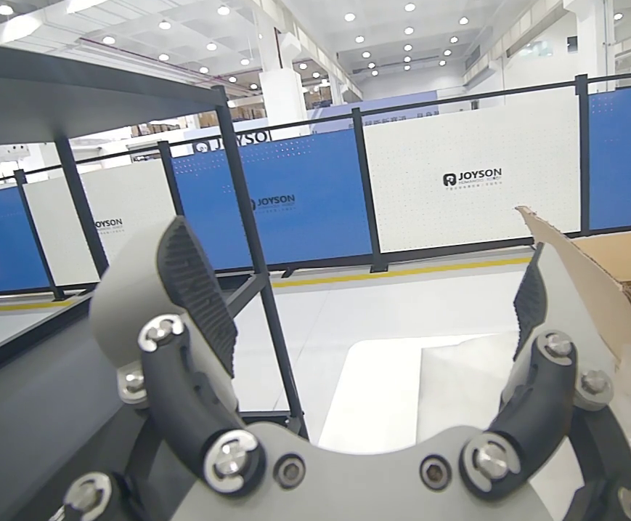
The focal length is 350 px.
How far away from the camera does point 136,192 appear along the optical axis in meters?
2.723

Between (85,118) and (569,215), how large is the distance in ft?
8.543

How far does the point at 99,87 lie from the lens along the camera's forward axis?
15.21 inches

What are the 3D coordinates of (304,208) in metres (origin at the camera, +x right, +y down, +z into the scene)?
(-0.077, -0.378, 2.563)

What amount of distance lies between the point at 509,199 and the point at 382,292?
1.075 metres

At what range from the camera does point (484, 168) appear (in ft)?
7.055

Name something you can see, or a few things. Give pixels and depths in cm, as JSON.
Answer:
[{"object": "black metal rack", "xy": [35, 83], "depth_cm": 32.4}]

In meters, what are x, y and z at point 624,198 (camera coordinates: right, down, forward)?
(2.035, -0.393, 1.985)

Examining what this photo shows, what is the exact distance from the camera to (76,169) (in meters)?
0.733

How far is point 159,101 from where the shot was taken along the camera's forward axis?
51.0cm

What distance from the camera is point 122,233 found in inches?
111.99

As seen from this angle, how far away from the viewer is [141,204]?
2.744 meters

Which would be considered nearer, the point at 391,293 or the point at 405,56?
the point at 391,293

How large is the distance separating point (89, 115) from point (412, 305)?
1.789m

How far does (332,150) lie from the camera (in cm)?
235.7

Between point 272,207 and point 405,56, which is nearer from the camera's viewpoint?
point 272,207

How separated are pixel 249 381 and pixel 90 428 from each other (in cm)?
128.7

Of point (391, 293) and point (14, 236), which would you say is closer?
point (391, 293)
